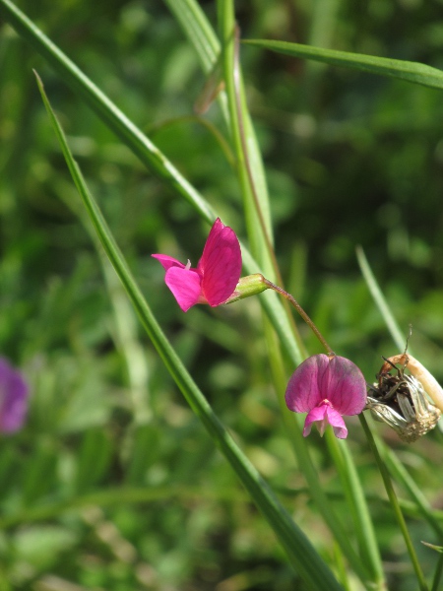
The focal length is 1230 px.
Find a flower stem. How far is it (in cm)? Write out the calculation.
Position in the image: (301, 314)
Edge pixels: (265, 278), (335, 354)
Size in the image = √((335 − 265)² + (354 − 278)²) = 103 px
True size ≈ 1.5 cm
Distance = focal length × true size / size in the image = 1230 × 1.5 / 103 = 17.9 cm
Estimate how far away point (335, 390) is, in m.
0.183
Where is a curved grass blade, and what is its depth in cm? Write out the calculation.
Position in the image: (380, 299)
Edge pixels: (356, 247), (402, 350)
Size in the image = √((402 − 356)² + (350 − 247)²) = 113 px
True size ≈ 2.1 cm
Distance = focal length × true size / size in the image = 1230 × 2.1 / 113 = 22.9 cm
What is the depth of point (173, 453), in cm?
31.3
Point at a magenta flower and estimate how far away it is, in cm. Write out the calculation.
Position in the image: (207, 270)
Edge pixels: (175, 298), (237, 241)
Size in the image = √((237 − 175)² + (298 − 241)²) = 84 px
True size ≈ 1.3 cm
Distance = focal length × true size / size in the image = 1230 × 1.3 / 84 = 19.0 cm
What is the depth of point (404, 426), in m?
0.185
